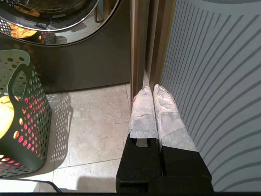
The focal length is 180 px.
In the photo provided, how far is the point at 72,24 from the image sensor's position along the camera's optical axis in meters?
0.64

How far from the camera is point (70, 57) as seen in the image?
75.0 cm

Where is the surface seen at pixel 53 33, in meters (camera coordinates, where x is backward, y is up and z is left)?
(-0.651, 0.235, 0.281)

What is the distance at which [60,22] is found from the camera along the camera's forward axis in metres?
0.64

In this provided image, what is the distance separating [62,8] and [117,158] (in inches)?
23.48

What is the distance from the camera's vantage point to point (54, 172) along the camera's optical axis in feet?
2.25

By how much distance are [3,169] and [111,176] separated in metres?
0.35

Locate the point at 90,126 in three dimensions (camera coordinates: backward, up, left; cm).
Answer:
(-80.8, -13.1, 18.3)

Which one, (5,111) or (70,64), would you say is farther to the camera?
(70,64)

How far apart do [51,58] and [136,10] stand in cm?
61.7

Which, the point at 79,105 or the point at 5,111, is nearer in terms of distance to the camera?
the point at 5,111

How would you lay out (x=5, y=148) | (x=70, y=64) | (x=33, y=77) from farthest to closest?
(x=70, y=64), (x=33, y=77), (x=5, y=148)

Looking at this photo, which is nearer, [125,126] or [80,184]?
[80,184]

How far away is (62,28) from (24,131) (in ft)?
1.21

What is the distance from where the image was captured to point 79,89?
0.94 m

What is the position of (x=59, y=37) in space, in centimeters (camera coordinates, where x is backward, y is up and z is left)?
(-66.8, 22.5, 26.7)

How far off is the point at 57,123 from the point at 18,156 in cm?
29.1

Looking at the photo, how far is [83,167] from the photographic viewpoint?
0.69 meters

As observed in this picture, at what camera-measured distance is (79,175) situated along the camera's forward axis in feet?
2.22

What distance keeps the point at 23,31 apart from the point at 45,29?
0.268ft

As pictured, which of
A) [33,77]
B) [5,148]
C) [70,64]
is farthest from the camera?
[70,64]

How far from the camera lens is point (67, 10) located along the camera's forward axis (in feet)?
2.08

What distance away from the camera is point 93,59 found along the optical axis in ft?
2.55
